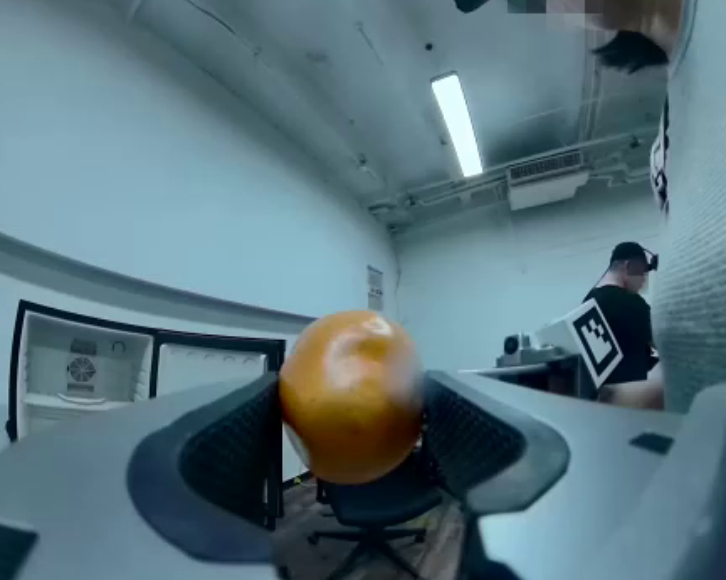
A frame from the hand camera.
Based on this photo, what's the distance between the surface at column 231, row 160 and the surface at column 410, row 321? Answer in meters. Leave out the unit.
3.04
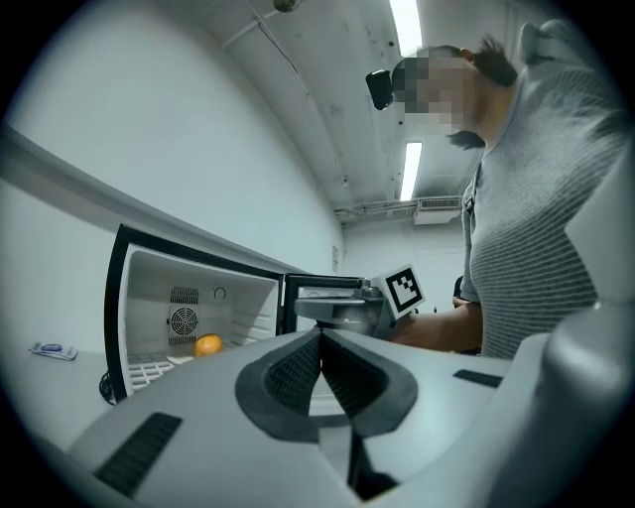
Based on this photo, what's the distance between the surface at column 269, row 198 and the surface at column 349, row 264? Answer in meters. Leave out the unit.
2.81
